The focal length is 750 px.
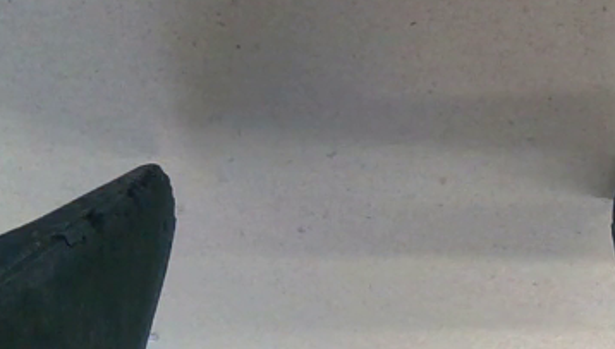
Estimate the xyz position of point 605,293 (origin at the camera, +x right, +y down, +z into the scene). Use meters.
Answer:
(0.071, 0.028, 0.172)

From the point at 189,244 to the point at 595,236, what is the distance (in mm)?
94

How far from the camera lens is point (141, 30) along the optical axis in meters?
0.136

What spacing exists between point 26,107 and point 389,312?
0.325 ft

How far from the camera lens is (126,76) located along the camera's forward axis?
0.146 metres

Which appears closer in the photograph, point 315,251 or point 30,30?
point 30,30

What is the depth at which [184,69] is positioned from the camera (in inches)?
5.57

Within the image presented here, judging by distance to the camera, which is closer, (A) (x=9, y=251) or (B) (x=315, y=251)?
(A) (x=9, y=251)

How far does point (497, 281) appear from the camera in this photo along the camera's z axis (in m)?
0.176

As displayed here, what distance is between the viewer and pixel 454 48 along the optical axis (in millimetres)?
126

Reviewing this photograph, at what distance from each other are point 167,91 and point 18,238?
46 mm

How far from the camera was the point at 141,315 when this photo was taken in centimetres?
14.0

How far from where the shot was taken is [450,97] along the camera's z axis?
0.134 meters

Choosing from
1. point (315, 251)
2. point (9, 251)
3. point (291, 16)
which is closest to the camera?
point (9, 251)

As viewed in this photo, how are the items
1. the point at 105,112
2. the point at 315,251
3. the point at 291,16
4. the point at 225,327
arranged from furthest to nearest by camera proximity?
the point at 225,327 → the point at 315,251 → the point at 105,112 → the point at 291,16

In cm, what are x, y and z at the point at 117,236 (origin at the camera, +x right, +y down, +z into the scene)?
(-3.0, 1.0, 12.7)

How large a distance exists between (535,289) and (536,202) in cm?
3.4

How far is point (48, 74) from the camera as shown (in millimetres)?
149

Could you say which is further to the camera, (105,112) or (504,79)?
(105,112)

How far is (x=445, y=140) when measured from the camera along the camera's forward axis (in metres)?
0.143

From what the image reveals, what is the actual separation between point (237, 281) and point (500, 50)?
9.9 cm

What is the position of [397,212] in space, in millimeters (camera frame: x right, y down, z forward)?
(20, 8, 162)
